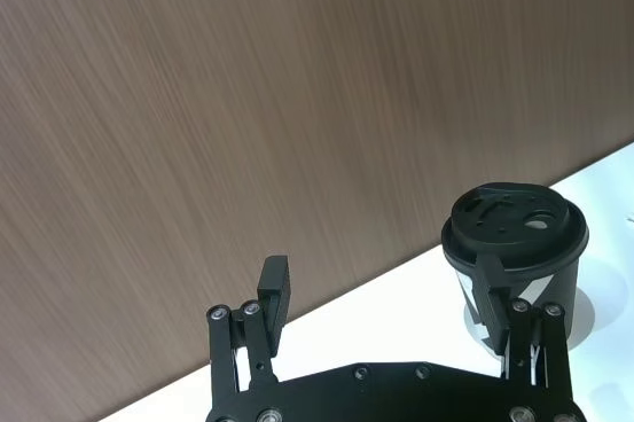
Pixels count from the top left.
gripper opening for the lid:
8.7 cm
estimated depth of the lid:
27.6 cm
